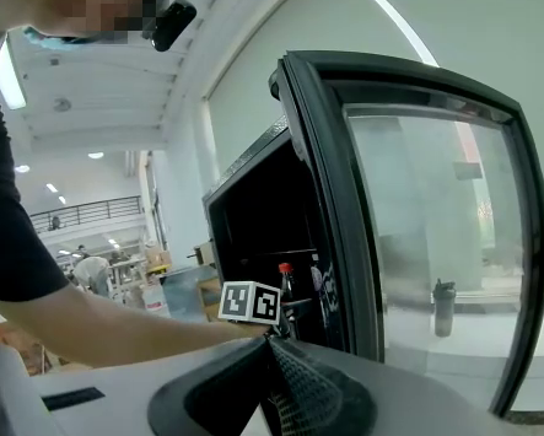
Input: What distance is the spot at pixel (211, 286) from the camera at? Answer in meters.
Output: 1.23 m
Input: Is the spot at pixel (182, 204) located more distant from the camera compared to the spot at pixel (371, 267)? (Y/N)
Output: Y
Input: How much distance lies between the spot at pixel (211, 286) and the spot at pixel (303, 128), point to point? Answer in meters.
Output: 1.32 m
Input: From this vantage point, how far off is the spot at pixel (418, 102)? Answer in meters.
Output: 0.14 m
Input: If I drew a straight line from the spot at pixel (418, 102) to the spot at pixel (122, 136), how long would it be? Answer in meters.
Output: 3.30 m
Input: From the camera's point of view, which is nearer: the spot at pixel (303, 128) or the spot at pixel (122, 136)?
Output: the spot at pixel (303, 128)
